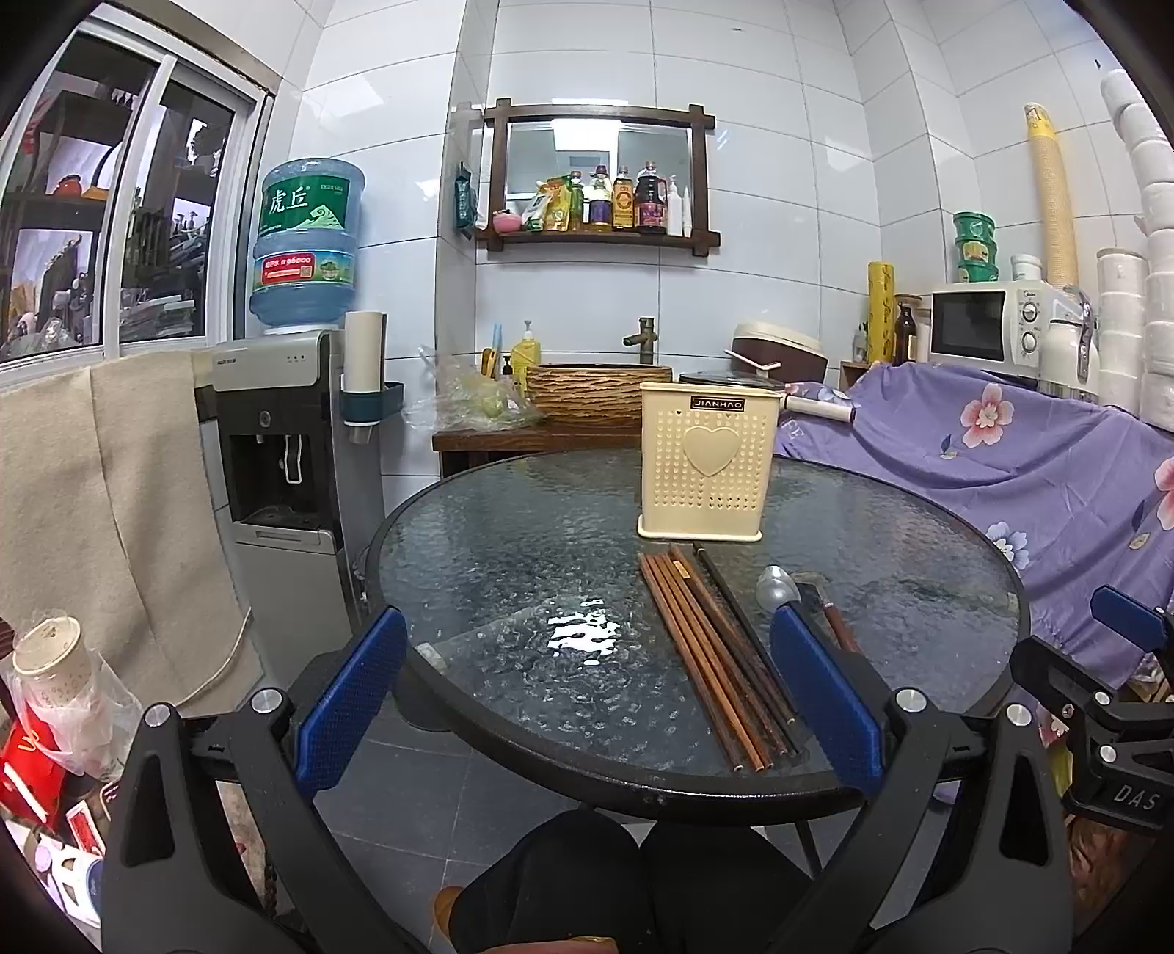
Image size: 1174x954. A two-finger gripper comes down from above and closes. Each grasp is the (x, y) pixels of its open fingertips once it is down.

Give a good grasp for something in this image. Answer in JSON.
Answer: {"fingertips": [[817, 609], [852, 660]]}

